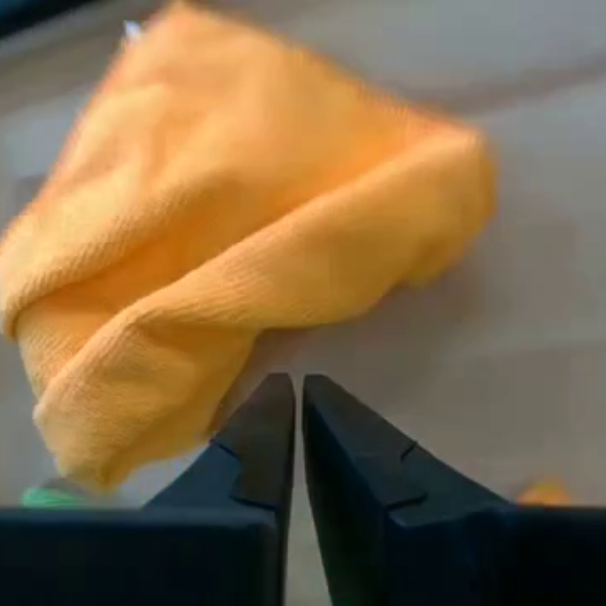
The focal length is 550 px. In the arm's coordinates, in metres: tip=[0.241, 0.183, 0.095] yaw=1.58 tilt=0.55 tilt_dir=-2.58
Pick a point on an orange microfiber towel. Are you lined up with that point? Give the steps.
Orange microfiber towel: pixel (233, 253)
Where the gripper would land: (363, 386)
Gap right in the picture: about -0.032 m
Gap up in the picture: about 0.043 m
Picture right, in the arm's axes = (cos(yaw), sin(yaw)) = (cos(1.58), sin(1.58)) = (-0.009, 1.000)
Picture up, in the arm's axes = (-sin(yaw), cos(yaw)) = (-1.000, -0.009)
Move = gap right * picture right + gap up * picture up = -0.032 * (-0.009, 1.000) + 0.043 * (-1.000, -0.009) = (-0.043, -0.032) m
Target = tip + move = (0.241, 0.183) + (-0.043, -0.032) = (0.198, 0.151) m
Distance to move = sqrt((-0.043)^2 + (-0.032)^2) = 0.054 m
Lined up (within 0.02 m)? 0.054 >= 0.02, so no
